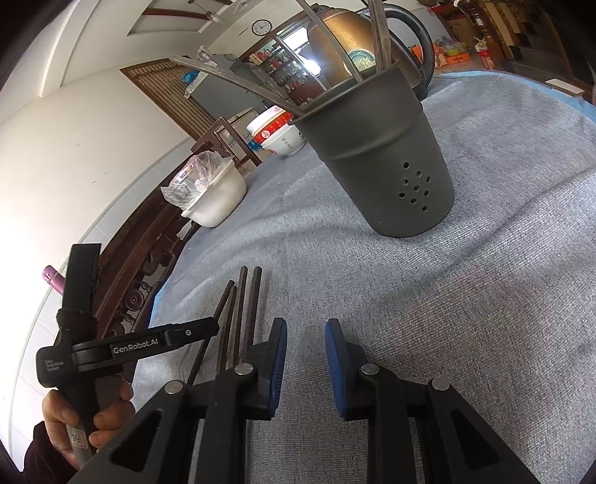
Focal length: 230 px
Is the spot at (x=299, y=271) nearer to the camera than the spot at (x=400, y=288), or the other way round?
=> spot at (x=400, y=288)
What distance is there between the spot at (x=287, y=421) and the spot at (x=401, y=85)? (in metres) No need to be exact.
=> 0.20
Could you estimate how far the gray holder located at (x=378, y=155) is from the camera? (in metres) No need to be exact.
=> 0.11
